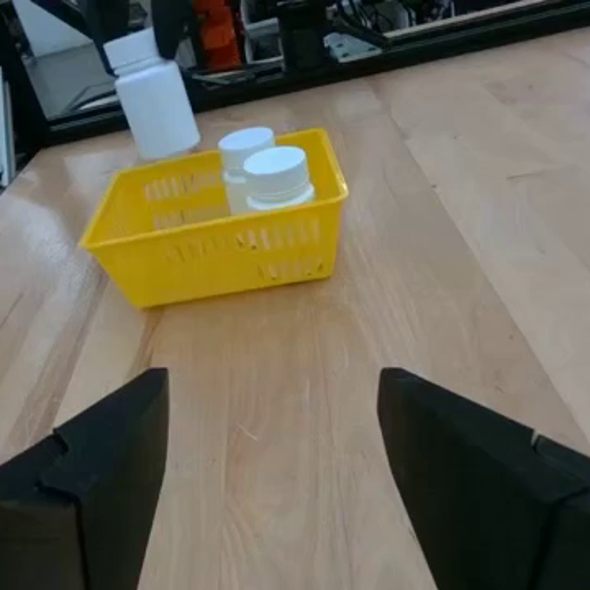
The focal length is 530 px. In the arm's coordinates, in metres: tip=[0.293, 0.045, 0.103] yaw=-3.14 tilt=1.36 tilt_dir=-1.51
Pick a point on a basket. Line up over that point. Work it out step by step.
Basket: at (218, 238)
Where the gripper would land: below the picture
Error right in the picture ≈ -0.027 m
Error up in the picture ≈ 0.186 m
Picture right, in the arm's axes = (cos(yaw), sin(yaw)) = (cos(-3.14), sin(-3.14)) = (-1.000, -0.002)
Picture up, in the arm's axes = (-sin(yaw), cos(yaw)) = (0.002, -1.000)
Move = error right * picture right + error up * picture up = -0.027 * (-1.000, -0.002) + 0.186 * (0.002, -1.000) = (0.027, -0.186) m
Target = tip + move = (0.293, 0.045) + (0.027, -0.186) = (0.320, -0.141) m
Distance to move = sqrt(0.027^2 + (-0.186)^2) = 0.188 m
Lined up before moving (within 0.02 m)? 0.188 >= 0.02, so no
